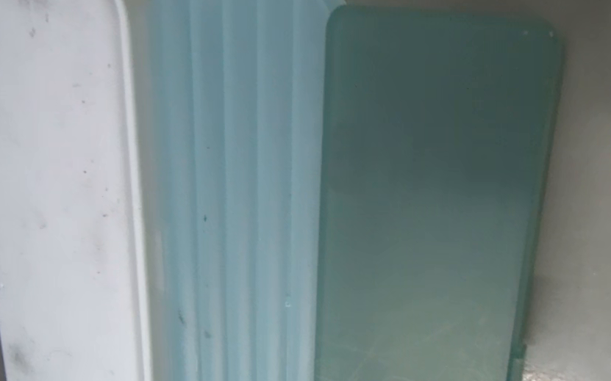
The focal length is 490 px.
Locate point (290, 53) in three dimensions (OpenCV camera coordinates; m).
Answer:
(-0.003, -0.039, 0.156)

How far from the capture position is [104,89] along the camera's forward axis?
182 millimetres

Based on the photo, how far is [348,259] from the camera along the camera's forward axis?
0.16 metres

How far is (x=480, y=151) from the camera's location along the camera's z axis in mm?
128

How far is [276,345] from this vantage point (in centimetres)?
18.3

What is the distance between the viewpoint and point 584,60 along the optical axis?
0.450ft

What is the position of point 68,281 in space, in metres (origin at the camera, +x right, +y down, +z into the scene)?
(-0.089, 0.033, 0.211)

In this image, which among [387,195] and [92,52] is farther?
[92,52]

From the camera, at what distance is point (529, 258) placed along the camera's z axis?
0.421 feet

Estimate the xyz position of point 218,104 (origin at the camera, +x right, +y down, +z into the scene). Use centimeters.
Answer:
(-2.7, -2.6, 17.2)

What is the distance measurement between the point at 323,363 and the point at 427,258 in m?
0.05

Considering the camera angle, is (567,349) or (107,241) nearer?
(567,349)

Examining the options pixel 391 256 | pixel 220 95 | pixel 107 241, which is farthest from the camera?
pixel 107 241

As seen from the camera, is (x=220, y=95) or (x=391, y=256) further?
(x=220, y=95)

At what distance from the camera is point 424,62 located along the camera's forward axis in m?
0.13

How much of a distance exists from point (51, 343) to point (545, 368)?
7.71 inches

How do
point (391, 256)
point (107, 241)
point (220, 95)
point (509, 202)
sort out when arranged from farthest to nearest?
point (107, 241), point (220, 95), point (391, 256), point (509, 202)

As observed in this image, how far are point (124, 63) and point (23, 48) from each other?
0.04 m

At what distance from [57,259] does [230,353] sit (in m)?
0.08

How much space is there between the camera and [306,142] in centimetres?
15.9

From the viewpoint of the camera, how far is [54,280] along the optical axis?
0.21 meters

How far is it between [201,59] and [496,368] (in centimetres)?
13.0

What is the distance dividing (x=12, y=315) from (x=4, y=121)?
7.9cm
